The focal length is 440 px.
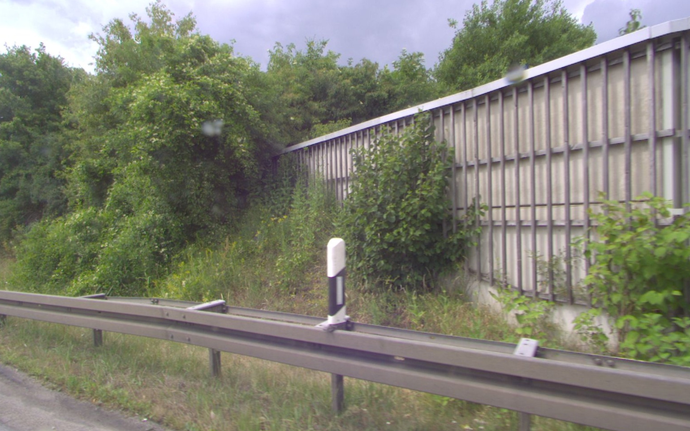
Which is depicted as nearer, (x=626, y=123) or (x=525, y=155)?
(x=626, y=123)

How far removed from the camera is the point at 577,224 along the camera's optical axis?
4.76 meters

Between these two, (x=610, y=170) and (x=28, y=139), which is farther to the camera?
(x=28, y=139)

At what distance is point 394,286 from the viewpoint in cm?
638

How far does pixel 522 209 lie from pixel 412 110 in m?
2.33

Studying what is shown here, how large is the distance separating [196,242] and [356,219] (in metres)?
5.09

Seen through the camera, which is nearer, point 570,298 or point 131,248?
point 570,298

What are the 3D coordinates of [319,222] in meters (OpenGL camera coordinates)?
(-0.49, -0.14, -8.43)

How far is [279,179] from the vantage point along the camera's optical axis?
10492 mm

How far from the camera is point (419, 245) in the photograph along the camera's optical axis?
5.95m

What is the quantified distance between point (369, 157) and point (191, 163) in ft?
15.4

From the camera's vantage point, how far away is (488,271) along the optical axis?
229 inches

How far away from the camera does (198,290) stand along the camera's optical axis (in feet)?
25.9

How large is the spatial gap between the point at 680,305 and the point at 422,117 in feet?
12.0

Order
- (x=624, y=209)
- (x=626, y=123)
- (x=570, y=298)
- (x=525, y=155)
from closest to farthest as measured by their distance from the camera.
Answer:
(x=624, y=209) < (x=626, y=123) < (x=570, y=298) < (x=525, y=155)

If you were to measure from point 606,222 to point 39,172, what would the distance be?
748 inches

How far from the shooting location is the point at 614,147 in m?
4.45

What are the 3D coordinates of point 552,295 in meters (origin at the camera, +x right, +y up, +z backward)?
(2.29, -0.86, -5.01)

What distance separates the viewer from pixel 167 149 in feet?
29.2

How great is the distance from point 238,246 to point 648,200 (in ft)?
21.7

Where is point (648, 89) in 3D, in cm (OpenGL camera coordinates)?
(279, 111, -424)

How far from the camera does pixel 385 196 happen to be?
20.0 ft

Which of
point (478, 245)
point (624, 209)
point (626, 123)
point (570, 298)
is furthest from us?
point (478, 245)
